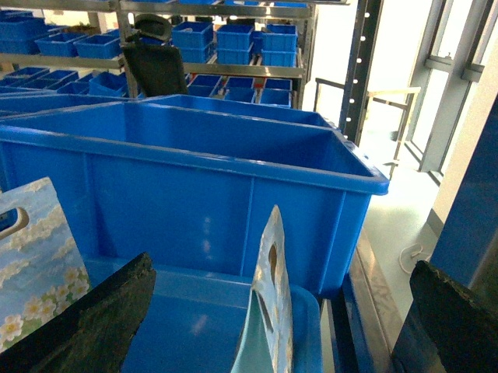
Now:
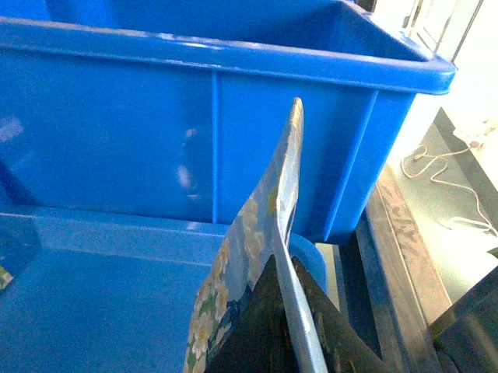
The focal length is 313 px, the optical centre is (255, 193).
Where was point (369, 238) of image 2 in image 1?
[351, 293]
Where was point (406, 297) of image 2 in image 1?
[375, 330]
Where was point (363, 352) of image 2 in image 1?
on the gripper
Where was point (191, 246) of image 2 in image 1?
[223, 291]
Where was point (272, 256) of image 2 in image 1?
on the gripper
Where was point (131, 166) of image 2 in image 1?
[191, 231]
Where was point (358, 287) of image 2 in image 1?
[343, 329]
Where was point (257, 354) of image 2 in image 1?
on the gripper
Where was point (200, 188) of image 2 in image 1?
[234, 249]
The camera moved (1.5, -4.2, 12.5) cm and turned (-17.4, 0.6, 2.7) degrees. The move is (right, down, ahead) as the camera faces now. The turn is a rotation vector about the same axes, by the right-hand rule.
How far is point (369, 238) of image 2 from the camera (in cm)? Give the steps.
In image 1: (351, 293)
Lens distortion: small
Corrected for the turn = (351, 293) rotated by (17.4, -0.6, -2.7) degrees = (345, 190)
Shift in y = 190 − 238 = -48 px
Pixels from centre = 190 − 193 = -3 px
Depth = (focal length × move down − pixels from centre × move ahead) ÷ shift = (313 × (-4.2) − (-3) × 12.5) ÷ (-48) = (-1314.6 − (-37.5)) ÷ (-48) = -1277.1 ÷ (-48) = 26.6 cm
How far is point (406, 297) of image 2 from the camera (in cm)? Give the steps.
In image 1: (375, 330)
Lens distortion: small
Corrected for the turn = (375, 330) rotated by (17.4, -0.6, -2.7) degrees = (366, 222)
Shift in y = 222 − 297 = -75 px
Pixels from centre = 222 − 193 = 29 px
Depth = (focal length × move down − pixels from centre × move ahead) ÷ shift = (313 × (-4.2) − 29 × 12.5) ÷ (-75) = (-1314.6 − 362.5) ÷ (-75) = -1677.1 ÷ (-75) = 22.4 cm
